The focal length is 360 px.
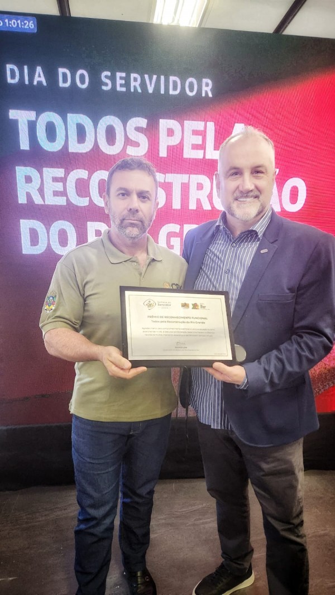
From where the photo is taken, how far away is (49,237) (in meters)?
2.35

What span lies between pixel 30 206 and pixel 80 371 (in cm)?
127

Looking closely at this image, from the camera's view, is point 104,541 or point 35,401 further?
point 35,401

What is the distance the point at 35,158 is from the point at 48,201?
278 mm

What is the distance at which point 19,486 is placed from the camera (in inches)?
99.3

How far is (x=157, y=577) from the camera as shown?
1.82 m

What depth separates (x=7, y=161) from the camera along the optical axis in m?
2.26

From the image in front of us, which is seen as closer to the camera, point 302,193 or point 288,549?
point 288,549

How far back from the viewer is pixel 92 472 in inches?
57.9

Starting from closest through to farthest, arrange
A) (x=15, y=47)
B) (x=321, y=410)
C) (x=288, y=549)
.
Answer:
(x=288, y=549)
(x=15, y=47)
(x=321, y=410)

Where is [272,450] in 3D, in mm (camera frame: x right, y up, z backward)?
(417, -605, -1420)

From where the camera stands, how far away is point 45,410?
2.51 m

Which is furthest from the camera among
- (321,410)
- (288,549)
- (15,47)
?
(321,410)

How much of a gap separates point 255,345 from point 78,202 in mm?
1547

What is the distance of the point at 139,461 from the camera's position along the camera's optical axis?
1.59m

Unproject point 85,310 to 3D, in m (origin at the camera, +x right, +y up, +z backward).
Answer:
(-0.35, -0.05, -1.50)

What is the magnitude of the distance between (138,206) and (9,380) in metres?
1.63

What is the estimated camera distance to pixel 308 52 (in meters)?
2.38

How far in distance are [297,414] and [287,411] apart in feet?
0.15

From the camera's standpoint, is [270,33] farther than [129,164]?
Yes

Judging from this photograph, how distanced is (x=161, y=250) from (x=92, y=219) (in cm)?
88

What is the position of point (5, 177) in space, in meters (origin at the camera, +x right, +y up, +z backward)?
(-1.03, 0.76, -2.27)

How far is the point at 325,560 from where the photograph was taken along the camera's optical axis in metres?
1.90
